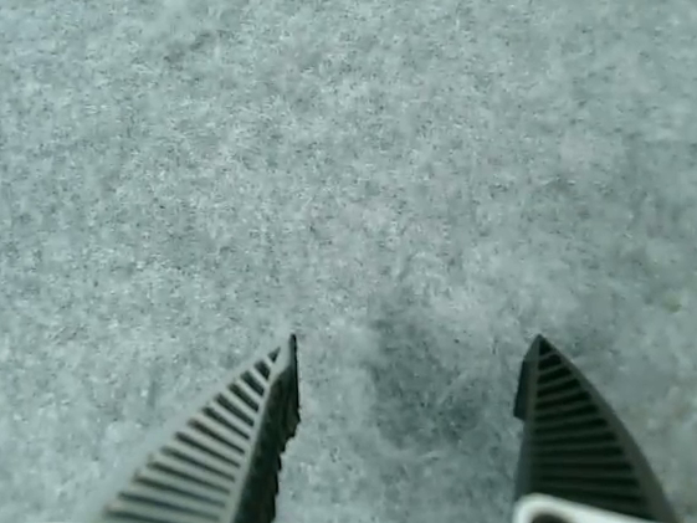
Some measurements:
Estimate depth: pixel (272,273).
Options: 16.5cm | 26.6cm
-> 16.5cm
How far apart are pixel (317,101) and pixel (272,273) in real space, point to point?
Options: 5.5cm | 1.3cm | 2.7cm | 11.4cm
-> 5.5cm
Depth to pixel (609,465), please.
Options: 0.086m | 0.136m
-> 0.086m
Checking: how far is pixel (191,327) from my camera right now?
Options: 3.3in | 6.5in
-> 6.5in
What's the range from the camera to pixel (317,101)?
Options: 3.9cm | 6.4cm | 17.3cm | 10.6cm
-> 17.3cm
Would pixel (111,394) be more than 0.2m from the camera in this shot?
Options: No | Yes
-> No
